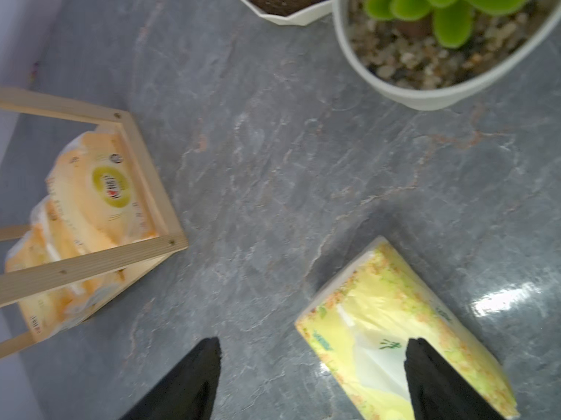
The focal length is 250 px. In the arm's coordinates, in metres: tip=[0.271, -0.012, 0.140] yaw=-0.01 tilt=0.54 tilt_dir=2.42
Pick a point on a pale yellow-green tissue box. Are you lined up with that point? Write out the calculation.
Pale yellow-green tissue box: at (375, 306)
Where the gripper would land: (360, 279)
Gap right in the picture ~ 0.011 m
Gap up in the picture ~ -0.016 m
Picture right, in the arm's axes = (cos(yaw), sin(yaw)) = (cos(-0.01), sin(-0.01)) = (1.000, -0.010)
Picture up, in the arm's axes = (-sin(yaw), cos(yaw)) = (0.010, 1.000)
Move = gap right * picture right + gap up * picture up = 0.011 * (1.000, -0.010) + (-0.016) * (0.010, 1.000) = (0.011, -0.016) m
New position = tip + move = (0.271, -0.012) + (0.011, -0.016) = (0.282, -0.028) m
Distance to move = sqrt(0.011**2 + (-0.016)**2) = 0.019 m
Lined up (within 0.02 m)? 0.019 < 0.02, so yes
